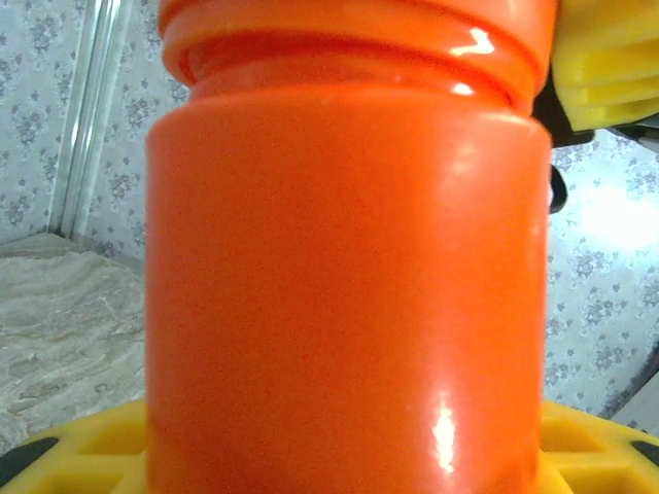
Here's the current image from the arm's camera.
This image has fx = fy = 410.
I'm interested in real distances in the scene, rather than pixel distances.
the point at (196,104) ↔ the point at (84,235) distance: 0.80 metres
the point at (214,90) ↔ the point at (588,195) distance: 0.63 metres
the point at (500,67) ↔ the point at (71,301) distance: 0.61 metres
